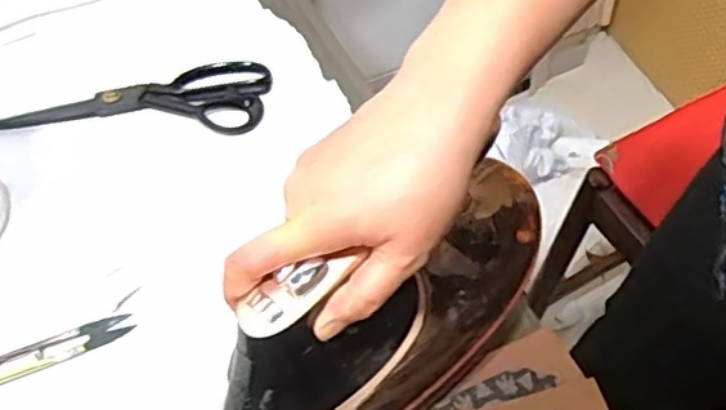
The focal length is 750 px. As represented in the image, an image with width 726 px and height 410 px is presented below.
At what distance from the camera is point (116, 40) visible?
73.3 centimetres

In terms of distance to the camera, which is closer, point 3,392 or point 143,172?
point 3,392

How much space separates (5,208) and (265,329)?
363mm

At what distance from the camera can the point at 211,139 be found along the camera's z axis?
65.1 cm

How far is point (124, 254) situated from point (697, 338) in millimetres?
565

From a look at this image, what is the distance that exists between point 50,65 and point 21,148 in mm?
99

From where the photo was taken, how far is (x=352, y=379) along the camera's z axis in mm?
411

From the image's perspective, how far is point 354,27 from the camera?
4.619 ft

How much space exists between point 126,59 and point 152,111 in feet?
0.216

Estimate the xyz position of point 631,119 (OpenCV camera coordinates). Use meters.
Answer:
(0.549, -0.175, 1.516)

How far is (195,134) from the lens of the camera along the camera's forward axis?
0.657 metres

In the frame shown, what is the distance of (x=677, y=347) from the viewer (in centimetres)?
76.8

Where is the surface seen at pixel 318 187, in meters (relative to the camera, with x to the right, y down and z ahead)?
(-0.020, -0.008, 0.351)

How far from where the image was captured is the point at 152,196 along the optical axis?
61.7 centimetres

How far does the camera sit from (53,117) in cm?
67.7

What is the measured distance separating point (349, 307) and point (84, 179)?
0.369m

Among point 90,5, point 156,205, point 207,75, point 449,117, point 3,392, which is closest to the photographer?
point 449,117

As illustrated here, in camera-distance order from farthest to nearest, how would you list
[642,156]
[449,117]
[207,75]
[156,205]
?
1. [642,156]
2. [207,75]
3. [156,205]
4. [449,117]

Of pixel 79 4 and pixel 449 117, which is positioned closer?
pixel 449 117

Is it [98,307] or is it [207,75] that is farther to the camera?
[207,75]

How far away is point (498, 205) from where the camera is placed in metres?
0.480

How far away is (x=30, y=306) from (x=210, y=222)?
141mm

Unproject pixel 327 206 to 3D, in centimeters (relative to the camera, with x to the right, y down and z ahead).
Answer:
(-1.6, 0.1, 34.7)
